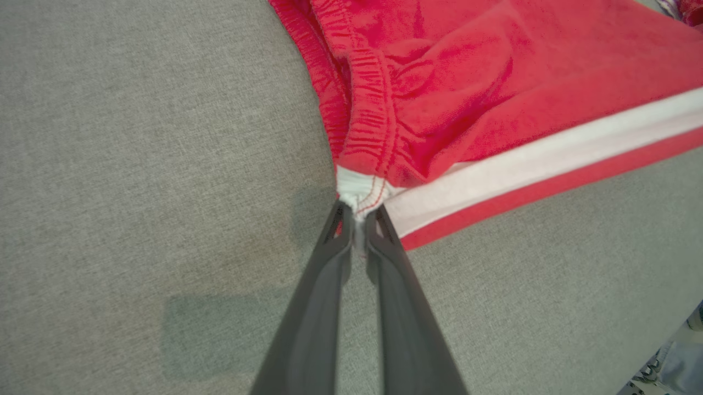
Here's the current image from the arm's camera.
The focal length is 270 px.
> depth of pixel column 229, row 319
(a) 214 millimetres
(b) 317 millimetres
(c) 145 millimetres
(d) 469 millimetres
c
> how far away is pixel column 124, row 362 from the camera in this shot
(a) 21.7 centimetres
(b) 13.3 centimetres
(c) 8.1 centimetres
b
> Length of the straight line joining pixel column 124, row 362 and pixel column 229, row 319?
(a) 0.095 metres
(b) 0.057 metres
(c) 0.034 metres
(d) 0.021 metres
b
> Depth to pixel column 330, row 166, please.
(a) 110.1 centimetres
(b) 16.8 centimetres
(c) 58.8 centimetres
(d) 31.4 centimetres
b
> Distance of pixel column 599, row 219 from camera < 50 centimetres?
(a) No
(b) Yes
b
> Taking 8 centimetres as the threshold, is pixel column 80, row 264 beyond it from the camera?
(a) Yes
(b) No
a
